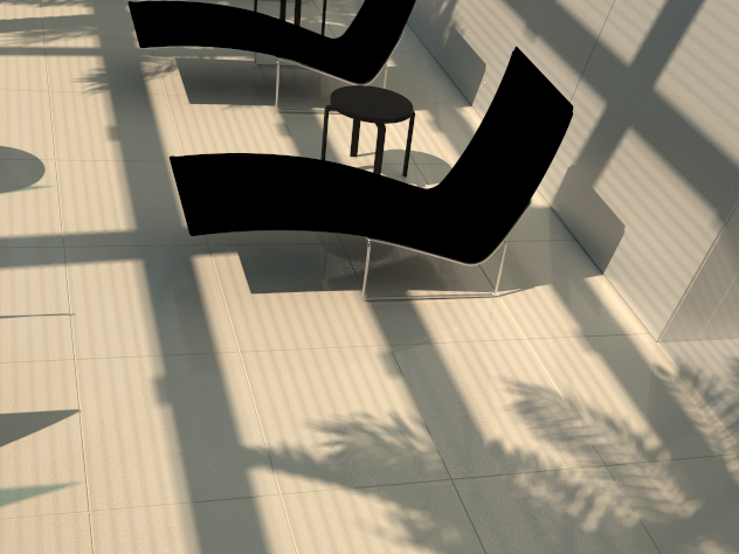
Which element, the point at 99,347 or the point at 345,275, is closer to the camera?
the point at 99,347

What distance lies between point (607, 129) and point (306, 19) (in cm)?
410

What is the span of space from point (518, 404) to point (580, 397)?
373 millimetres

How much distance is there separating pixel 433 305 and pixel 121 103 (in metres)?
3.22

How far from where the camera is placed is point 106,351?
210 inches

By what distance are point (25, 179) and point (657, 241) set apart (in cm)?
393

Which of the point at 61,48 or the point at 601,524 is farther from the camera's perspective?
the point at 61,48

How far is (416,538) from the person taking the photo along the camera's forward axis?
4373mm

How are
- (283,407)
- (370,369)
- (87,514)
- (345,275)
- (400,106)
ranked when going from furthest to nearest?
1. (400,106)
2. (345,275)
3. (370,369)
4. (283,407)
5. (87,514)

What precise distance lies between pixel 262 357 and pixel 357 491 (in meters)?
1.13

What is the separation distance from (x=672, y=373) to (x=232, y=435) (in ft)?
8.41

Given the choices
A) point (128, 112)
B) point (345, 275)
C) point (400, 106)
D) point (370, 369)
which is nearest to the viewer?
point (370, 369)

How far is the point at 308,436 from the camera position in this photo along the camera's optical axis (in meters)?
4.91

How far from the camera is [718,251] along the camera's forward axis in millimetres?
5805

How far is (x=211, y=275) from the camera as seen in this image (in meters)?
6.11

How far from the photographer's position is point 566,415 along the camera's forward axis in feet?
17.4

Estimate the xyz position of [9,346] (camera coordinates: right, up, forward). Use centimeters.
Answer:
(-180, -36, 529)

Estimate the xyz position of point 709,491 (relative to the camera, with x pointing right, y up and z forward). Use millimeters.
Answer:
(1679, -1028, 4876)

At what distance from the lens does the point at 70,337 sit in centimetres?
542

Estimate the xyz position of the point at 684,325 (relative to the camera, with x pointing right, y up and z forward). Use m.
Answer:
(1.85, -0.27, 6.02)

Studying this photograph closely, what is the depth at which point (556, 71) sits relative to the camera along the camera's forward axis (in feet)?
25.4

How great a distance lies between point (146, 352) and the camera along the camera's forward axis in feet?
17.6

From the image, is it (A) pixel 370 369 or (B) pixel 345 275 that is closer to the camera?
(A) pixel 370 369
